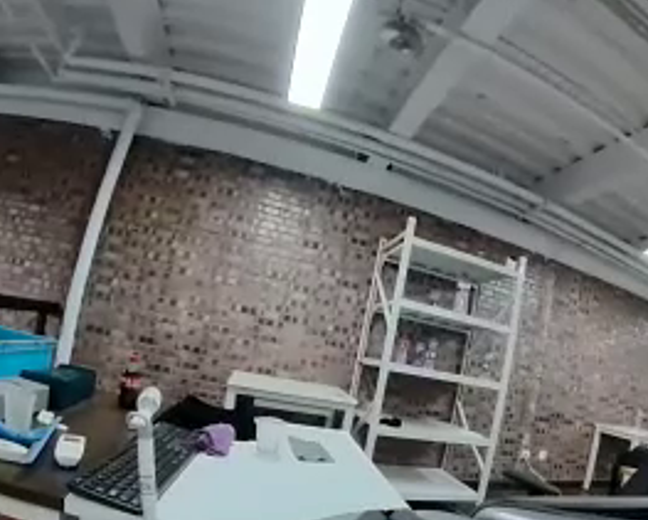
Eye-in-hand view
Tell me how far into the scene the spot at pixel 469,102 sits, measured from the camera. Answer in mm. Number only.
2598

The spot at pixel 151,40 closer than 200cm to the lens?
nope

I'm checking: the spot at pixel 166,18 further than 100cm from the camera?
yep

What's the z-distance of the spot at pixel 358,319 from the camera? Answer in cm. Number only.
292.1

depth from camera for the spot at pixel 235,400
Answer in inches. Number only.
84.4

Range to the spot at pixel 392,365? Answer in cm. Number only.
222.7

